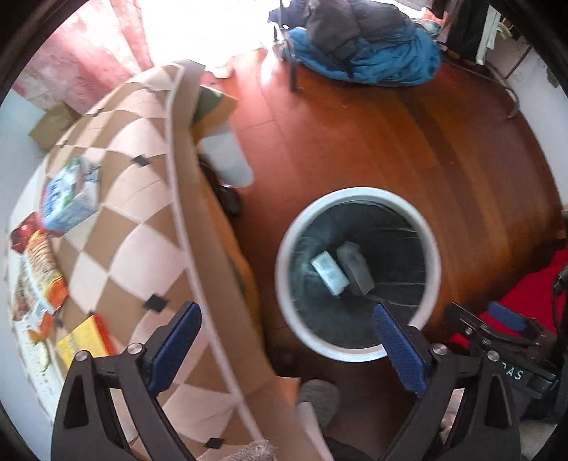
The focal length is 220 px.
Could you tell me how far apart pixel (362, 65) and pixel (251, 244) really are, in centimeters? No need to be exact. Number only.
69
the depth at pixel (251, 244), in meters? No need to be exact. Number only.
0.58
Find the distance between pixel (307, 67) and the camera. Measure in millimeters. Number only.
670
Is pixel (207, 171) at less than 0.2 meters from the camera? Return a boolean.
false
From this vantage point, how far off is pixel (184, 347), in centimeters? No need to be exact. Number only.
9
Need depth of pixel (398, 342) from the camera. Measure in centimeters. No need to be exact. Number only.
8
